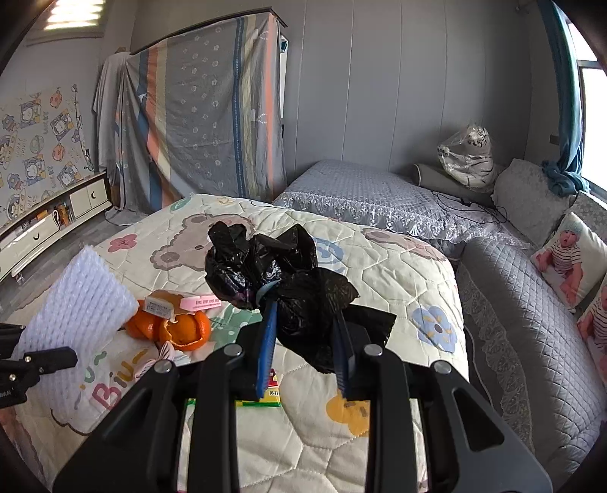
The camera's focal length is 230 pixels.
* **the spot at pixel (323, 346) z-depth (metres):** 0.11
* **depth to the spot at pixel (368, 388) (metres):** 0.07
* **distance from camera to the spot at pixel (180, 93) (metres):** 1.29
* **the spot at pixel (443, 68) observed depth (metres):** 1.22
* **viewer distance to the spot at pixel (474, 217) (metres):** 1.08
* **the spot at pixel (397, 186) depth from viewpoint (metres):** 1.42
* **the spot at pixel (410, 186) depth estimate (metres):** 1.48
